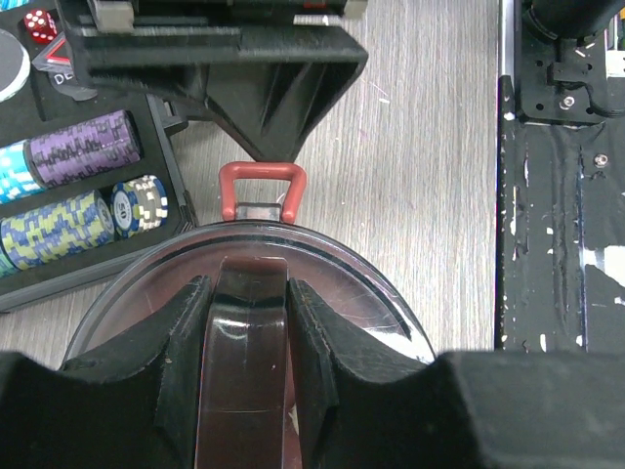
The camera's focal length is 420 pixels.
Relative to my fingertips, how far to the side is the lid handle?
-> 0.4 centimetres to the left
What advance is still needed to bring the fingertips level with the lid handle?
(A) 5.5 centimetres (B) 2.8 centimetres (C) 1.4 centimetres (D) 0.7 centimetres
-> (A)
